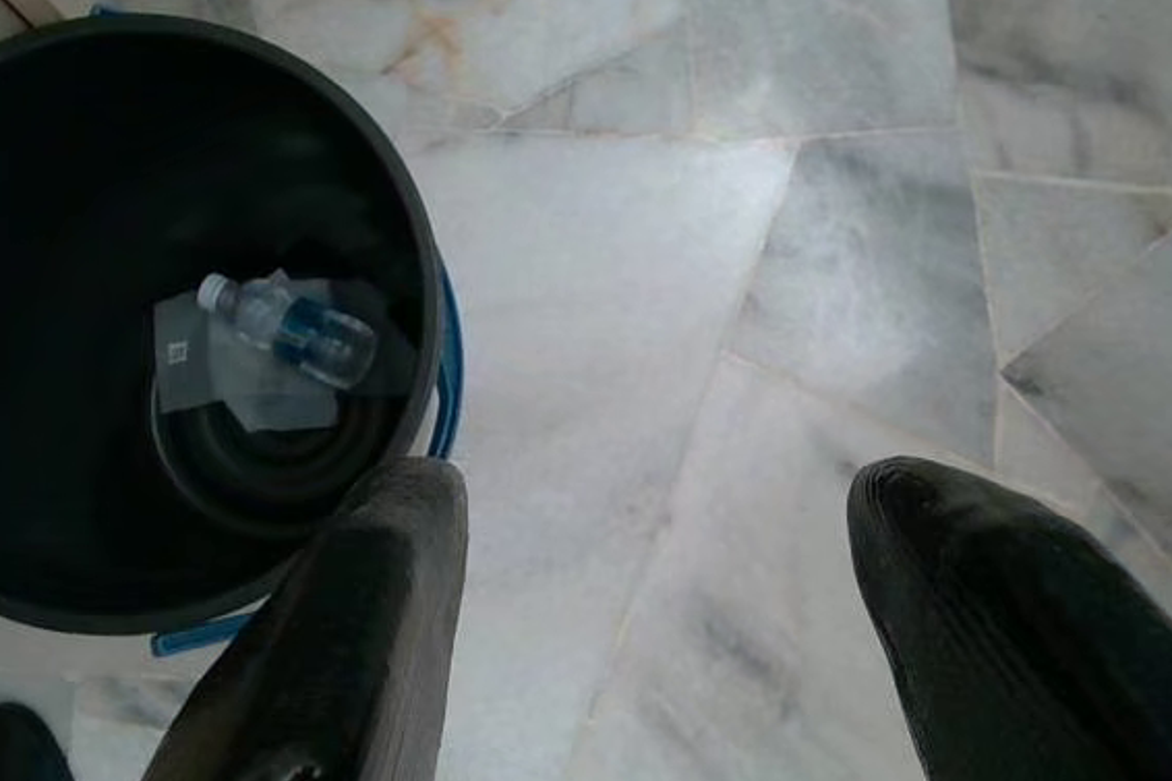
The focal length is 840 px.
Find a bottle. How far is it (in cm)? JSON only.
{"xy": [309, 334], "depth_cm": 63.1}
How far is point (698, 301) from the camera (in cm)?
67.4
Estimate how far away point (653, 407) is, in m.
0.667
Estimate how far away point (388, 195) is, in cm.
41.0
